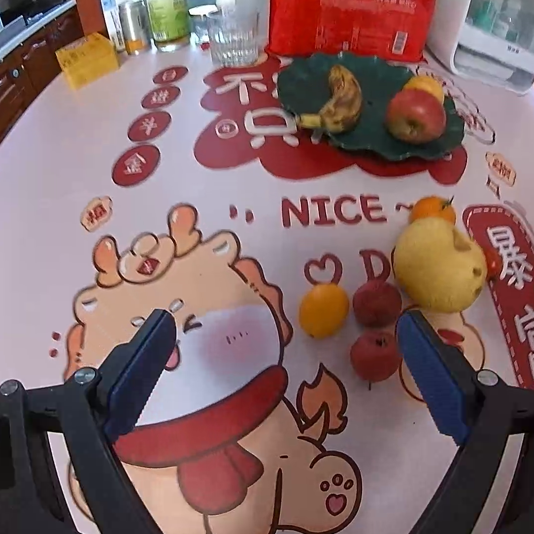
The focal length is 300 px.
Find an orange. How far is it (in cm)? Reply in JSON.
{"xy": [324, 306], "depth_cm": 18.5}
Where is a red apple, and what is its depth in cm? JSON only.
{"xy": [414, 112], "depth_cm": 26.5}
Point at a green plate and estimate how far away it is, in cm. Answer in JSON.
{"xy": [302, 83], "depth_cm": 35.0}
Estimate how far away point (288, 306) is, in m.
0.21
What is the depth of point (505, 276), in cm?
22.7
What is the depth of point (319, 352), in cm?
19.2
